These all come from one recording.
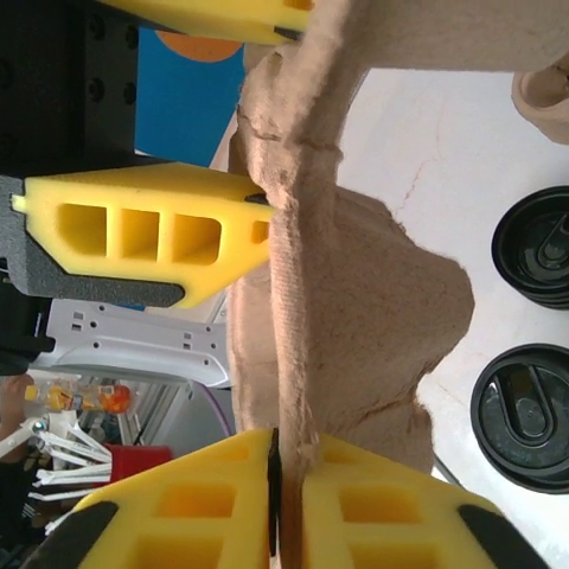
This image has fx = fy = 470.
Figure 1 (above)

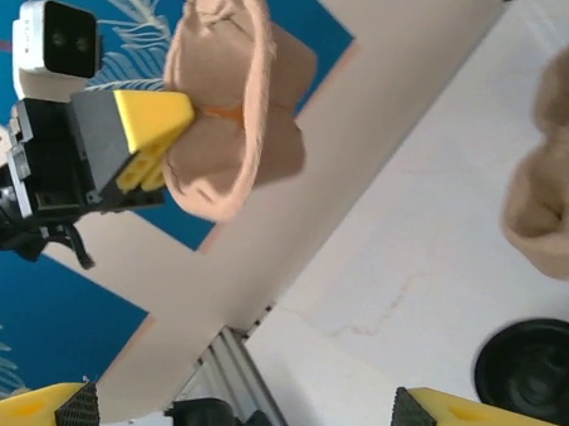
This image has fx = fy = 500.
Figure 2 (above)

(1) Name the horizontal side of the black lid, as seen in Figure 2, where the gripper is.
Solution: left
